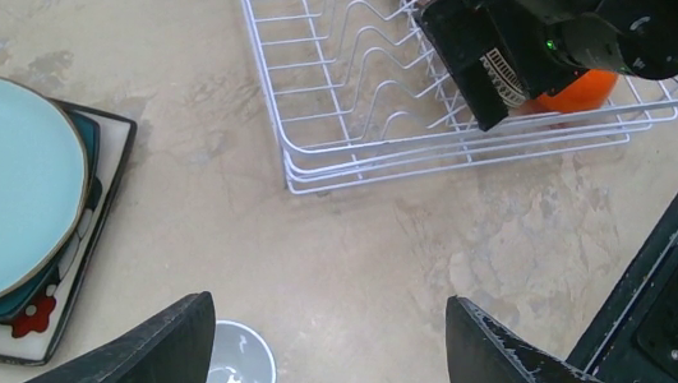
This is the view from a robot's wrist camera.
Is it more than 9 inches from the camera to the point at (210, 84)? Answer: Yes.
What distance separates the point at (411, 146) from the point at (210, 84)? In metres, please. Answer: Estimated: 0.202 metres.
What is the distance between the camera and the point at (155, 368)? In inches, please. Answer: Around 4.1 inches.
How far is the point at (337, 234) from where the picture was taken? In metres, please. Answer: Close to 0.486 metres.
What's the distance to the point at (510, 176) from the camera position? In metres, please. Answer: 0.547 metres, roughly.
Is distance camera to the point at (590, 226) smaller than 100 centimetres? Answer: Yes.
